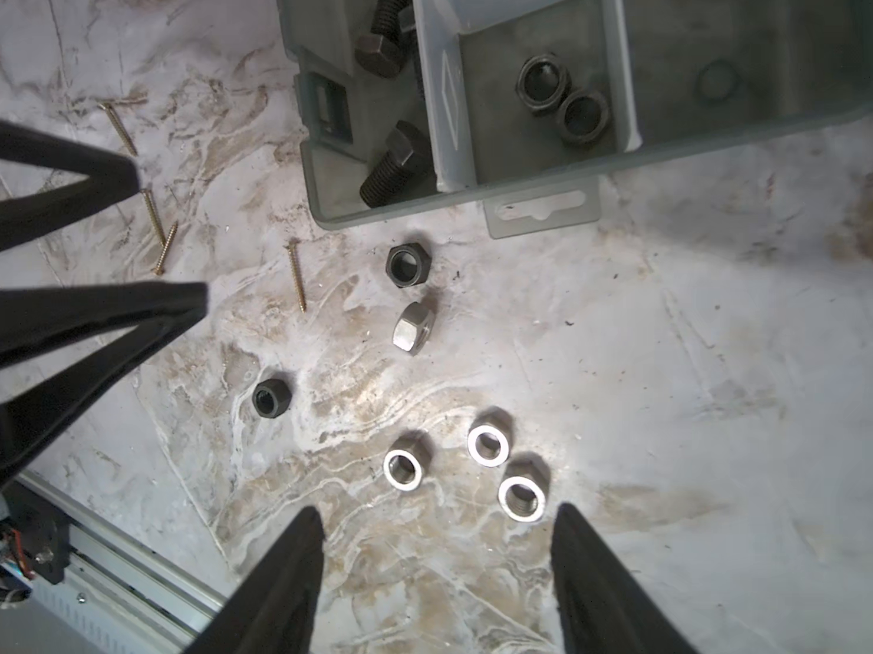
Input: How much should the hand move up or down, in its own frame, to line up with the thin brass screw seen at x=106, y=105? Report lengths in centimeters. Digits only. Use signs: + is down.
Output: -7.7
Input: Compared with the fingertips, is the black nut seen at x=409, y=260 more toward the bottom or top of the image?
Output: top
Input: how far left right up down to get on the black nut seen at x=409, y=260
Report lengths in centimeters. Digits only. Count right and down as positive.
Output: [-1.4, -0.9]
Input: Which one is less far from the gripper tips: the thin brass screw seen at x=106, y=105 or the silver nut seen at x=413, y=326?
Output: silver nut
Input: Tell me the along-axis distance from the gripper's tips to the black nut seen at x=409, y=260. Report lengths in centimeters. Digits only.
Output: 13.8
